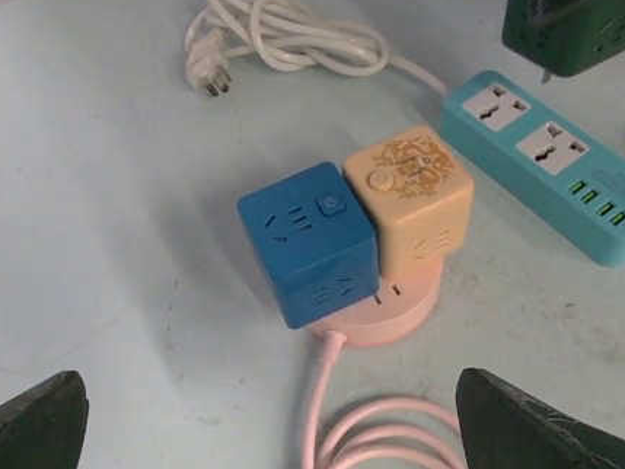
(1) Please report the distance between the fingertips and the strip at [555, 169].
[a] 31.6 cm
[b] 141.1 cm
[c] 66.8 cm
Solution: [a]
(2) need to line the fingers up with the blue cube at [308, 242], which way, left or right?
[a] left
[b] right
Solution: [b]
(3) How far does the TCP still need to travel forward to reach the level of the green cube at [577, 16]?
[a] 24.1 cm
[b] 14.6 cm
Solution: [a]
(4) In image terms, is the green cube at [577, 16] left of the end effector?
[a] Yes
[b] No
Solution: [b]
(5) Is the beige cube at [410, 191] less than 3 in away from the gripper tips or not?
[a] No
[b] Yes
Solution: [a]
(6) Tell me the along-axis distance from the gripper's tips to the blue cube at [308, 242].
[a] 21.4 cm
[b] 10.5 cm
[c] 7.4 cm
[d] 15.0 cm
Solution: [d]
